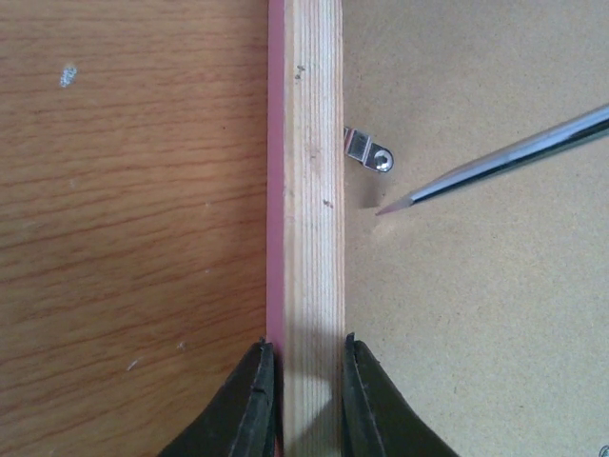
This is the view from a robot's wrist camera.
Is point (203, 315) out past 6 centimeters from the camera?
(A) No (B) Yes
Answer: B
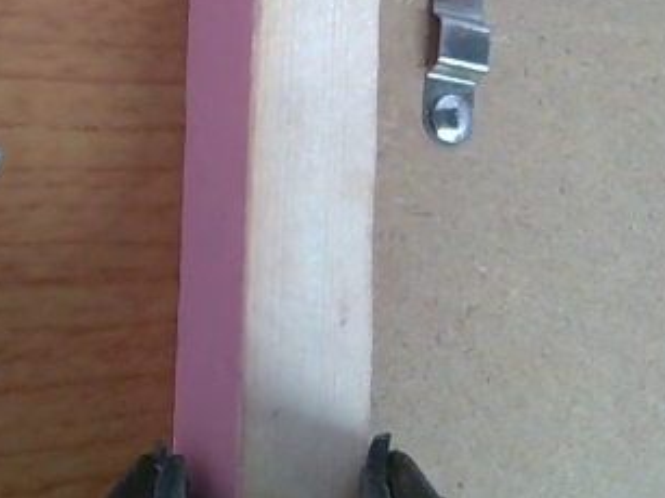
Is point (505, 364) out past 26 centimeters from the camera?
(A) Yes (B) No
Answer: B
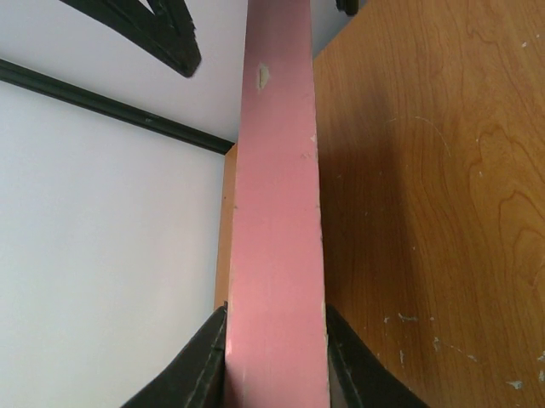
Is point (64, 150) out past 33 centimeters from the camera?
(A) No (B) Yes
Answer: B
